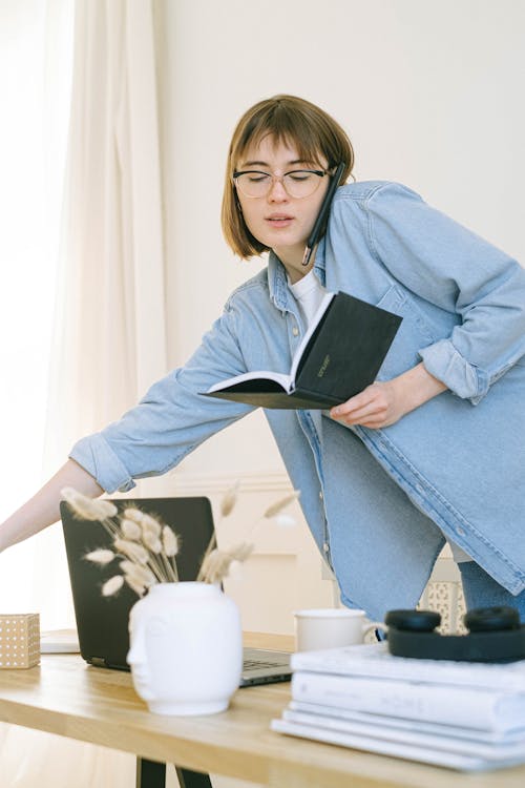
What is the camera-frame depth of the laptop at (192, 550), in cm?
201.3
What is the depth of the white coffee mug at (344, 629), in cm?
187.0
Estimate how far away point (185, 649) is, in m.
1.699
